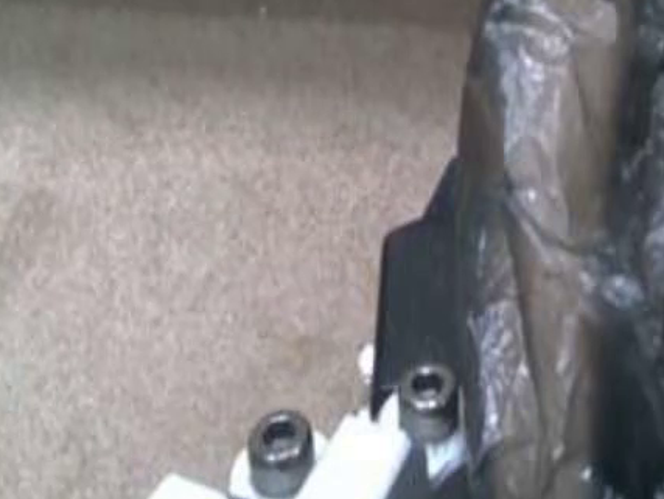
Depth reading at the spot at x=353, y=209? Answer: 50.2 centimetres
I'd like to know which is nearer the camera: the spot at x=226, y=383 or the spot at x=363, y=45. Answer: the spot at x=226, y=383
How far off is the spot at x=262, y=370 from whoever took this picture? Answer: 46.4 centimetres
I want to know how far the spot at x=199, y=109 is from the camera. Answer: 52.7 centimetres
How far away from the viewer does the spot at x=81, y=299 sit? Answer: 47.8 centimetres
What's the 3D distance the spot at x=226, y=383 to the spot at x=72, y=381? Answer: 8.7 centimetres
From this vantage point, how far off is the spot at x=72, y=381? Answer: 46.0 centimetres
